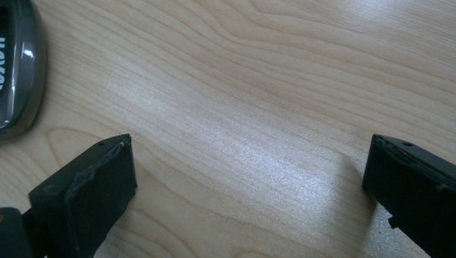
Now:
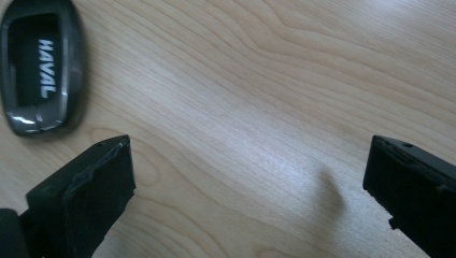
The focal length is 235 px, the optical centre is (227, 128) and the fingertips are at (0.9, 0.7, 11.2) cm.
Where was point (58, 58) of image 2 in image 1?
[9, 54]
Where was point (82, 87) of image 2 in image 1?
[37, 85]
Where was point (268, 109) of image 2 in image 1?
[243, 97]
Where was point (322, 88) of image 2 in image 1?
[301, 72]
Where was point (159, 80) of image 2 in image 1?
[125, 74]
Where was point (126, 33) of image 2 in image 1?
[89, 28]
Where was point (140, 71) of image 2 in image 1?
[104, 66]
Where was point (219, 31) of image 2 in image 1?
[189, 21]
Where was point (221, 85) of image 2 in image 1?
[191, 75]
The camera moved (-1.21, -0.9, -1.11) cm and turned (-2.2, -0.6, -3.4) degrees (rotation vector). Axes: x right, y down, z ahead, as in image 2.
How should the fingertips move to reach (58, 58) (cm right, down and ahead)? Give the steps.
In image 1: (9, 54)
Lens distortion: small
Corrected for the turn = (9, 54) rotated by (2.2, 0.6, 3.4) degrees = (16, 32)
Parallax in x = 16 - 58 = -42 px
Pixels from centre = 16 - 227 = -211 px
Depth = (focal length * move right - pixels from centre * move ahead) / parallax = (235 * (-1.21) - (-211) * (-1.11)) / (-42) = (-284.35 - 234.21) / (-42) = -518.56 / (-42) = 12.3 cm
Right of the camera: about -9.0 cm
Down from the camera: about -3.8 cm
Offset = (right, down, depth) - fingertips = (-9.0, -3.8, 12.3) - (0.9, 0.7, 11.2) = (-9.9, -4.5, 1.1) cm
Would the fingertips close on that exact spot? no
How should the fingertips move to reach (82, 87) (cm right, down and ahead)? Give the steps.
In image 1: (37, 85)
Lens distortion: small
Corrected for the turn = (37, 85) rotated by (2.2, 0.6, 3.4) degrees = (43, 65)
Parallax in x = 43 - 82 = -39 px
Pixels from centre = 43 - 227 = -184 px
Depth = (focal length * move right - pixels from centre * move ahead) / parallax = (235 * (-1.21) - (-184) * (-1.11)) / (-39) = (-284.35 - 204.24) / (-39) = -488.59 / (-39) = 12.5 cm
Right of the camera = (x - centre x) * depth / focal length = (82 - 227) * 12.5 / 235 = -7.7 cm
Down from the camera = (y - centre y) * depth / focal length = (87 - 128) * 12.5 / 235 = -2.2 cm
Offset = (right, down, depth) - fingertips = (-7.7, -2.2, 12.5) - (0.9, 0.7, 11.2) = (-8.6, -2.9, 1.3) cm
Would the fingertips close on that exact spot? no
